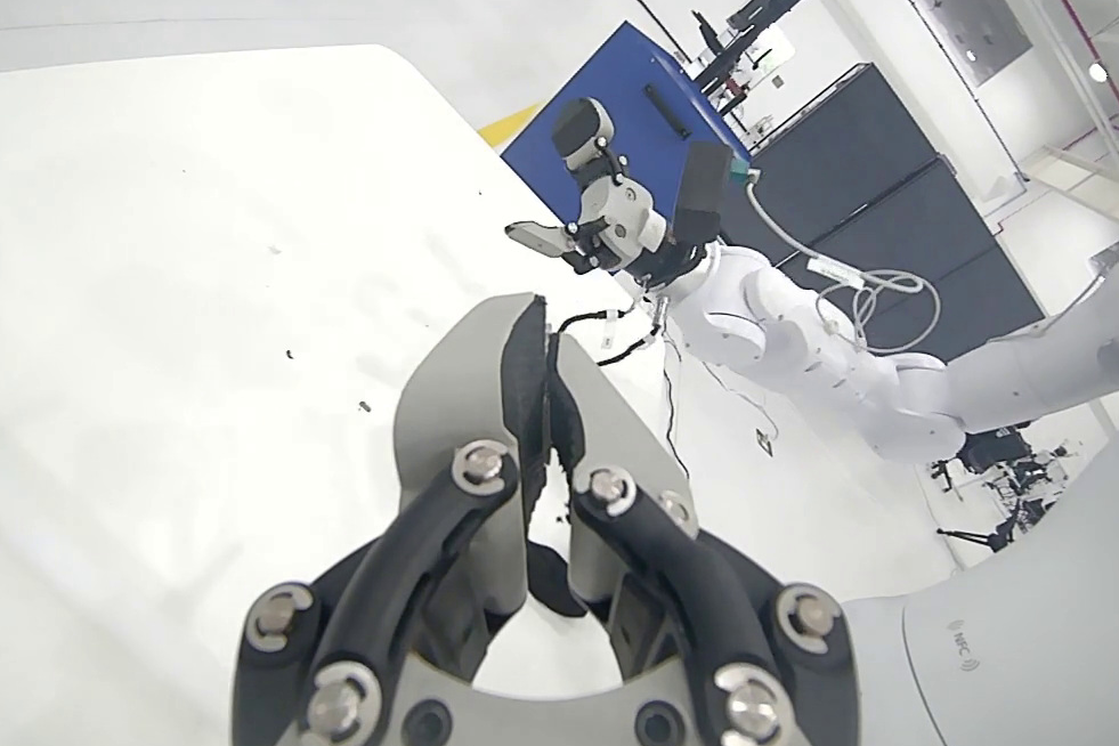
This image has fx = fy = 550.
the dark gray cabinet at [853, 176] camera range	368 cm.
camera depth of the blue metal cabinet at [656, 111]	115 cm.
